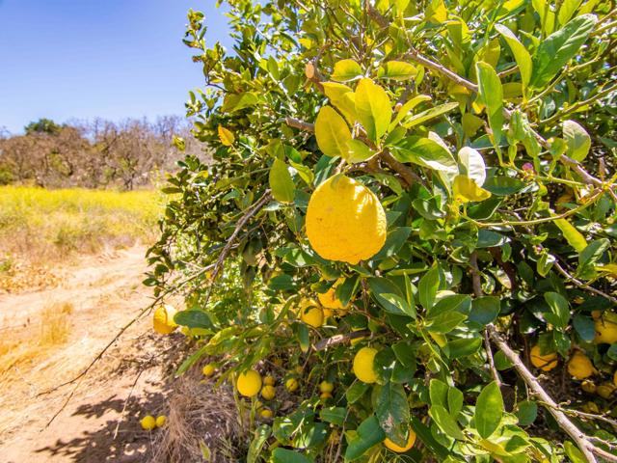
Depth of the yellow-green leaf located at (373, 109) from the viewer? (Unit: centimetres)
Answer:
39.7 cm
I'm curious how wide the ripe yellow lemon located at (345, 221) is. (Unit: centimetres)
Answer:
8.8 cm
What's the distance from my viewpoint to the green leaf located at (492, 98)? (Unit: centimetres)
Answer:
43.7 cm
Longest visible extent of the green leaf located at (492, 98)? (Unit: centimetres)
Answer:
9.2 cm
